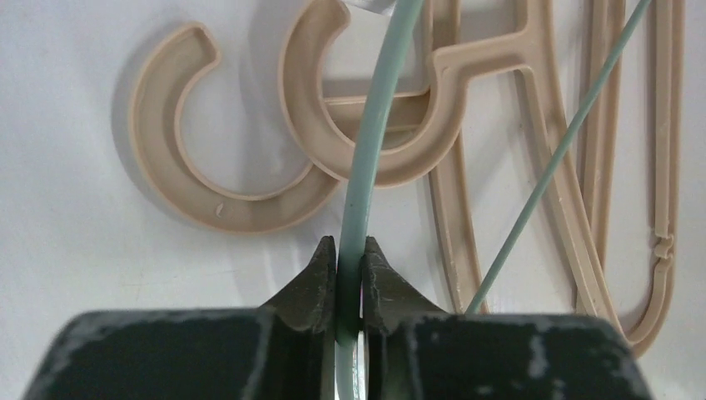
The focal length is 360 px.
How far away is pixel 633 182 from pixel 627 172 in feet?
0.034

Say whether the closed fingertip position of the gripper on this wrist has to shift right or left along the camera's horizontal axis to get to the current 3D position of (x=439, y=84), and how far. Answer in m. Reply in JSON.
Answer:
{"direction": "right", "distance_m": 0.037}

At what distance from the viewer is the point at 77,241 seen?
121mm

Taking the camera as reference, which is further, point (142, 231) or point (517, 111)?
point (517, 111)

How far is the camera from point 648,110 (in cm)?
21.0

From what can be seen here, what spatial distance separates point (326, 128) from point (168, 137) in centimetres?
5.6

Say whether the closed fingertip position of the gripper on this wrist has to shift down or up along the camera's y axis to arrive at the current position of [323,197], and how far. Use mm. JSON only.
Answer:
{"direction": "up", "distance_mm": 19}

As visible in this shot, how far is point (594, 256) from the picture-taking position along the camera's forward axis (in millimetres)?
204

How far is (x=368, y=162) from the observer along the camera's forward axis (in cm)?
11.4

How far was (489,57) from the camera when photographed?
0.522 ft

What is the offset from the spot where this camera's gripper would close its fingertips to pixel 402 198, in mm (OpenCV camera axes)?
(23, -19, 12)

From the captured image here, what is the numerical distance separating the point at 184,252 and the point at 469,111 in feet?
0.442

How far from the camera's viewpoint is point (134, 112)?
0.118 m

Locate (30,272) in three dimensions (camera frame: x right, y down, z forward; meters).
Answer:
(-0.108, 0.024, 0.118)

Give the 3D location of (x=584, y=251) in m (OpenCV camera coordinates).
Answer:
(0.132, 0.029, 0.204)

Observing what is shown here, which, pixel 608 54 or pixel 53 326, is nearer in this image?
pixel 53 326

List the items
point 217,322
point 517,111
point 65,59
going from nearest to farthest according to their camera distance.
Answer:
point 217,322, point 65,59, point 517,111

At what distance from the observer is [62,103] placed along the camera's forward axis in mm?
113

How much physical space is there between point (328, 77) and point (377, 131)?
40 mm

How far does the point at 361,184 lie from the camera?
0.115 m

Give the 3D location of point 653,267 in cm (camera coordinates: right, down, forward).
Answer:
(20.4, 4.5, 24.2)

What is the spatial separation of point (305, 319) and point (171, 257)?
0.087 meters

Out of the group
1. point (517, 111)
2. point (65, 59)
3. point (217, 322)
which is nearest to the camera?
point (217, 322)

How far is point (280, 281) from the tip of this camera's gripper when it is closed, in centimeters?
3.4

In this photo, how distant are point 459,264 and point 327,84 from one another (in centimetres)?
10.6

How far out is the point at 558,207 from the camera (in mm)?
192

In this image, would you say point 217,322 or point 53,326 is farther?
point 53,326
